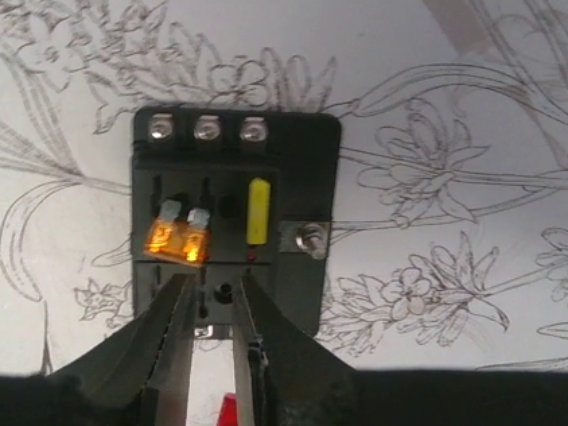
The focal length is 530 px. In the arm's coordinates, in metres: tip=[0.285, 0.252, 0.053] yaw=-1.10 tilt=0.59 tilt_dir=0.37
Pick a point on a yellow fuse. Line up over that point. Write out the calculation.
Yellow fuse: pixel (260, 189)
Spot straight below the gripper: (199, 261)
Error right in the image ≈ 0.019 m
Error up in the image ≈ 0.023 m
Image right, in the arm's axes = (cos(yaw), sin(yaw)) = (cos(-1.10), sin(-1.10)) = (0.454, -0.891)
Image up, in the arm's axes = (-sin(yaw), cos(yaw)) = (0.891, 0.454)
Move = error right × image right + error up × image up = 0.019 × (0.454, -0.891) + 0.023 × (0.891, 0.454) = (0.029, -0.006) m
Target = tip + move = (0.285, 0.252) + (0.029, -0.006) = (0.314, 0.246) m
Distance to move = √(0.029² + (-0.006)²) = 0.030 m
Lined up to begin with (within 0.02 m)? 0.030 ≥ 0.02, so no
